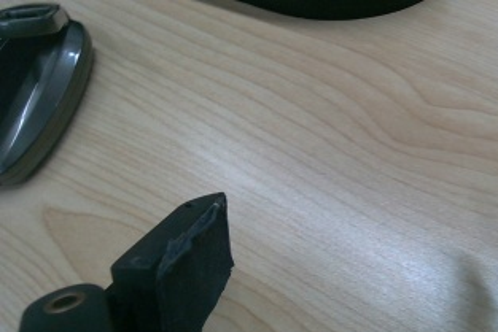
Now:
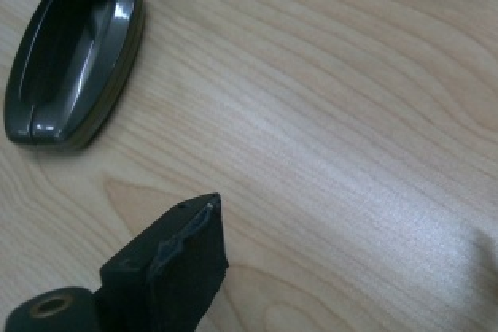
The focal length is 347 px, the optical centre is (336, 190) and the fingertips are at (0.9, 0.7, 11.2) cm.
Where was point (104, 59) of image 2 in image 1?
[48, 98]
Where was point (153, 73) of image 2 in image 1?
[98, 111]
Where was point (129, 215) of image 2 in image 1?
[65, 240]
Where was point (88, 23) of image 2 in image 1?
[33, 68]
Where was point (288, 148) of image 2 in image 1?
[221, 170]
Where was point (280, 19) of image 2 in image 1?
[218, 59]
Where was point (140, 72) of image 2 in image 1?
[86, 110]
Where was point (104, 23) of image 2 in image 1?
[49, 66]
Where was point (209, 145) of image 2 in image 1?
[147, 172]
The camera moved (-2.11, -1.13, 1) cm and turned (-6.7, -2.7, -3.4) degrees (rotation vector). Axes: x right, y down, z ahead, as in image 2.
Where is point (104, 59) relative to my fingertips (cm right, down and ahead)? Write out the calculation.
In image 1: (48, 98)
Lens distortion: small
Without the rotation = (48, 98) rotated by (6.7, 2.7, 3.4) degrees = (71, 41)
Disparity in x = 71 - 104 = -33 px
Pixels from centre = 71 - 336 = -265 px
Depth = (focal length * move right - pixels from centre * move ahead) / disparity = (347 * (-2.11) - (-265) * 1) / (-33) = (-732.17 - (-265)) / (-33) = -467.17 / (-33) = 14.2 cm
Right of the camera = (x - centre x) * depth / focal length = (104 - 336) * 14.2 / 347 = -9.5 cm
Down from the camera = (y - centre y) * depth / focal length = (59 - 190) * 14.2 / 347 = -5.4 cm
From the fingertips = (right, down, depth) - fingertips = (-9.5, -5.4, 14.2) - (0.9, 0.7, 11.2) = (-10.4, -6.1, 3.0) cm
Between the fingers? no
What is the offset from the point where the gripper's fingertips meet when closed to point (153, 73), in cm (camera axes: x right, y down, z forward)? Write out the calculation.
In image 1: (98, 111)
Lens distortion: small
Without the rotation = (98, 111) rotated by (6.7, 2.7, 3.4) degrees = (120, 56)
Disparity in x = 120 - 153 = -33 px
Pixels from centre = 120 - 336 = -216 px
Depth = (focal length * move right - pixels from centre * move ahead) / disparity = (347 * (-2.11) - (-216) * 1) / (-33) = (-732.17 - (-216)) / (-33) = -516.17 / (-33) = 15.6 cm
Right of the camera = (x - centre x) * depth / focal length = (153 - 336) * 15.6 / 347 = -8.2 cm
Down from the camera = (y - centre y) * depth / focal length = (73 - 190) * 15.6 / 347 = -5.3 cm
From the fingertips = (right, down, depth) - fingertips = (-8.2, -5.3, 15.6) - (0.9, 0.7, 11.2) = (-9.1, -6.0, 4.4) cm
Between the fingers? no
